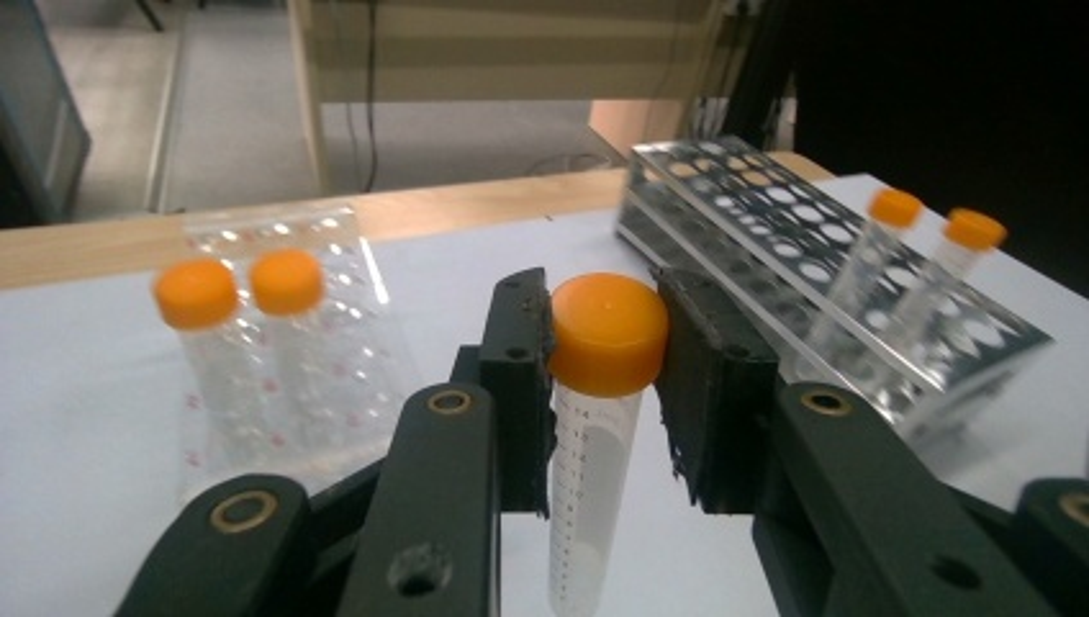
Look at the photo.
[request] What's the orange cap @ (609, 320)'s width?
[reply] 19mm.
